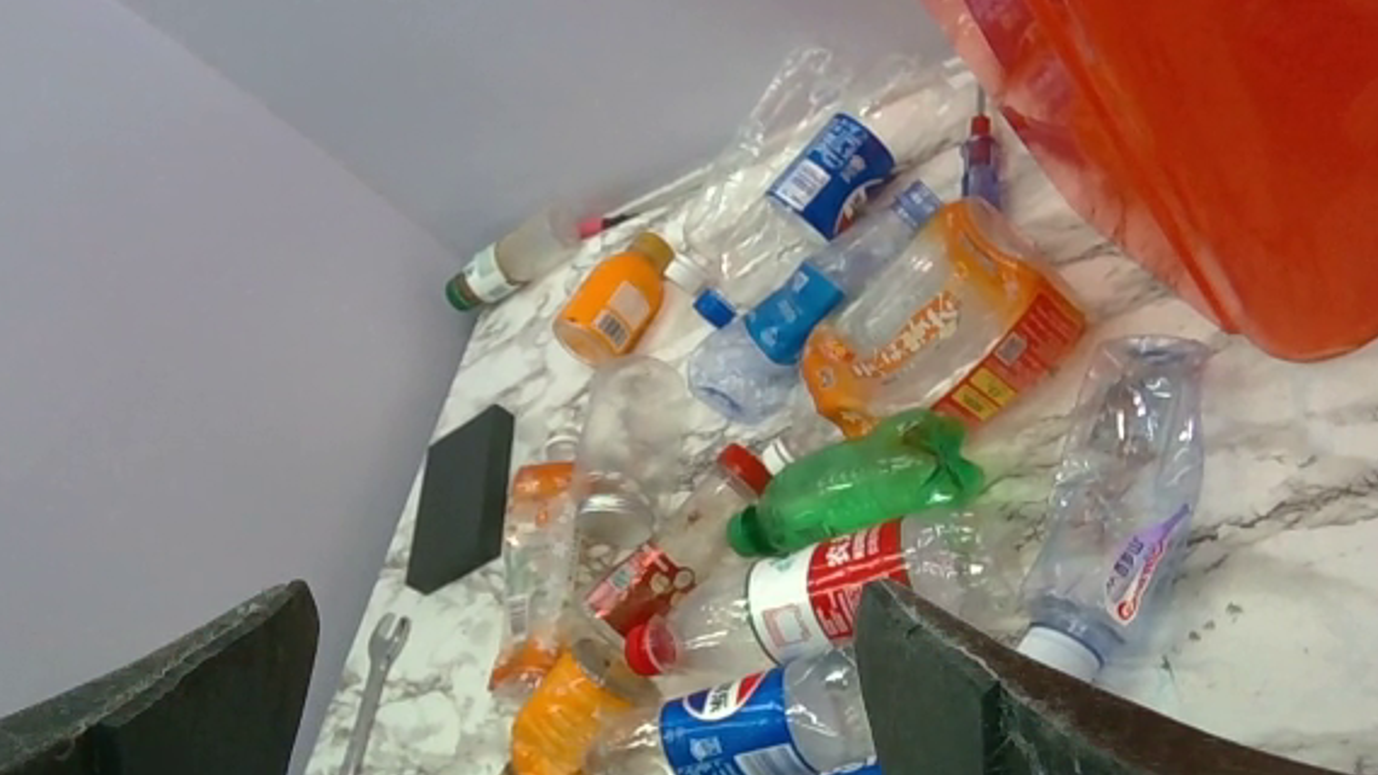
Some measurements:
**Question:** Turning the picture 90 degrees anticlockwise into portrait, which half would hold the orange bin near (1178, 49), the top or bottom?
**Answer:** top

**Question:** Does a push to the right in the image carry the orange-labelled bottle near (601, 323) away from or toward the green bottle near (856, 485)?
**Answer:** toward

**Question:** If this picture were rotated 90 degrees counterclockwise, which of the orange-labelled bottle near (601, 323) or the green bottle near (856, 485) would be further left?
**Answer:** the orange-labelled bottle

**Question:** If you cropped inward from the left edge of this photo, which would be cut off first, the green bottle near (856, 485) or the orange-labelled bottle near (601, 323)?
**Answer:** the orange-labelled bottle

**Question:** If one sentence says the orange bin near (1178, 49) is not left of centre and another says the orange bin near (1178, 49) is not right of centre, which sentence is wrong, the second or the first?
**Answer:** the second

